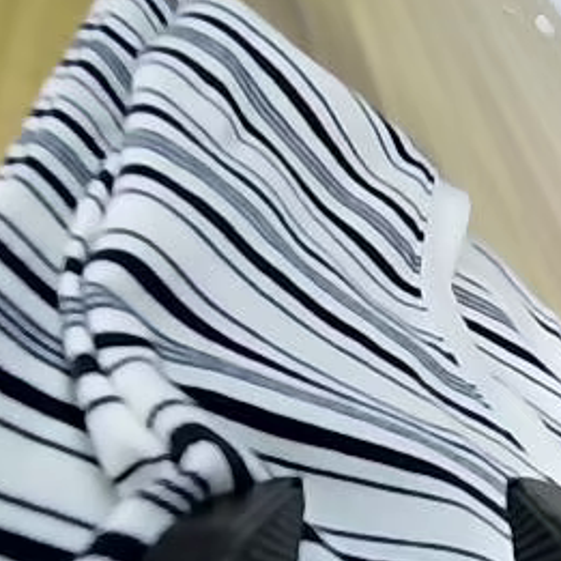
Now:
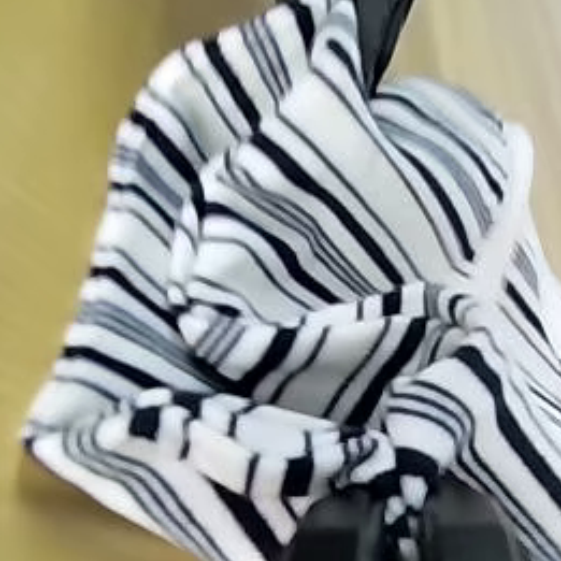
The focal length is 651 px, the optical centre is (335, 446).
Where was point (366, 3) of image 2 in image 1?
moved
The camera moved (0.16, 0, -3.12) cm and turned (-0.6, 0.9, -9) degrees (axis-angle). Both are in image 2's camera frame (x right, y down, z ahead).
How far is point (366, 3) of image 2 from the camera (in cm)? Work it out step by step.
In image 1: it moved, so can't triangulate
Estimated depth ≈ 17.7 cm
